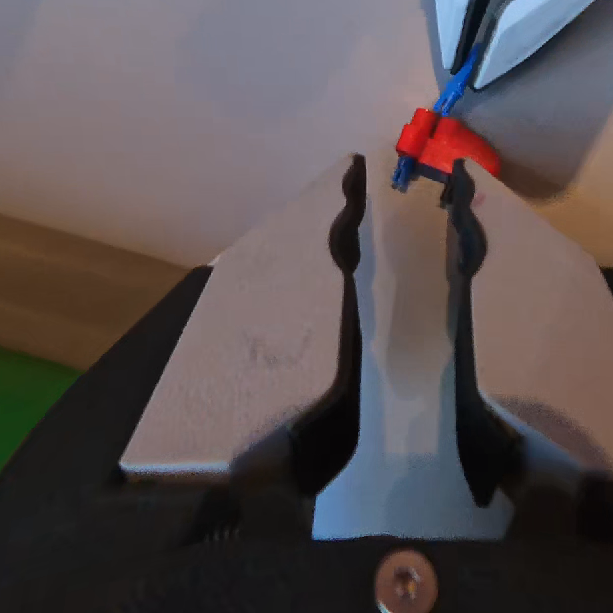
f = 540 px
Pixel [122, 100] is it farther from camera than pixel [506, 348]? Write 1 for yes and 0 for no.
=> 1
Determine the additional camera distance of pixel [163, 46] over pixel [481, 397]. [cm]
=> approx. 11.1 cm
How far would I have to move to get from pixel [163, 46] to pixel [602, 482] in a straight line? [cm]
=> approx. 18.3 cm
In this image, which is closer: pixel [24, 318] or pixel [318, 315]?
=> pixel [318, 315]
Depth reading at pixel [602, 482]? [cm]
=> approx. 6.2 cm
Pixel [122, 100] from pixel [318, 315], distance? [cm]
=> approx. 13.9 cm
